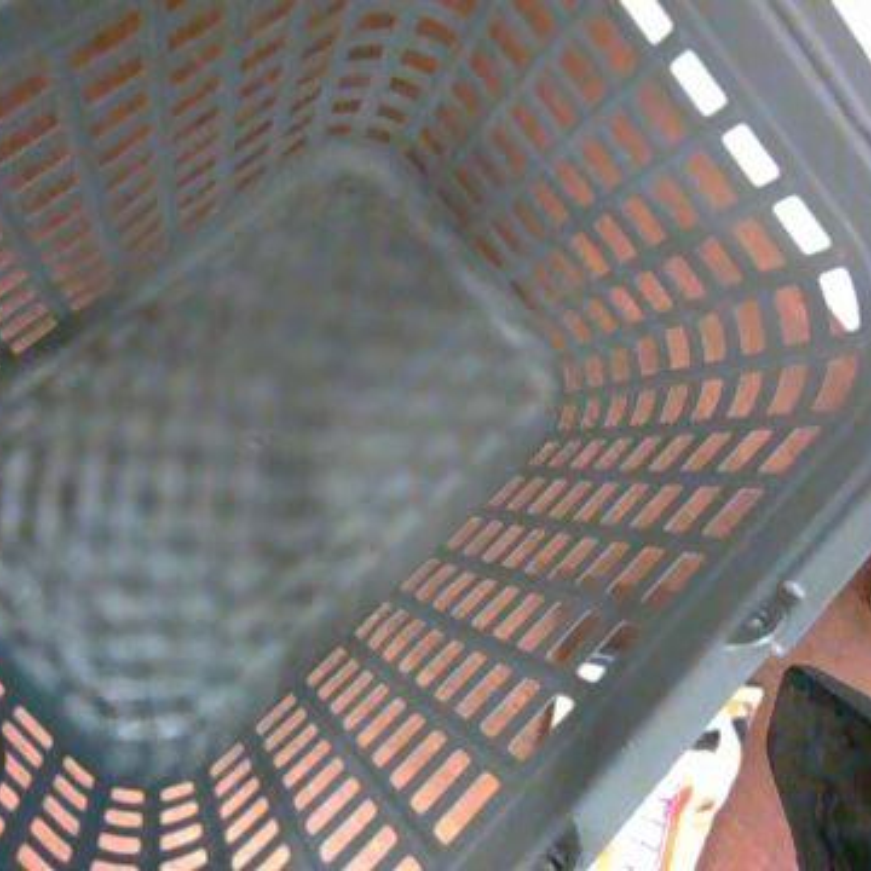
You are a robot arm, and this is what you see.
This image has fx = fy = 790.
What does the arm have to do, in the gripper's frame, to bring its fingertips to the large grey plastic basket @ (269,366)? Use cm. 7.2 cm to the left / 9.3 cm down / 36.0 cm forward
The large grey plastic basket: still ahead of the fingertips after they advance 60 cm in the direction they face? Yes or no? No
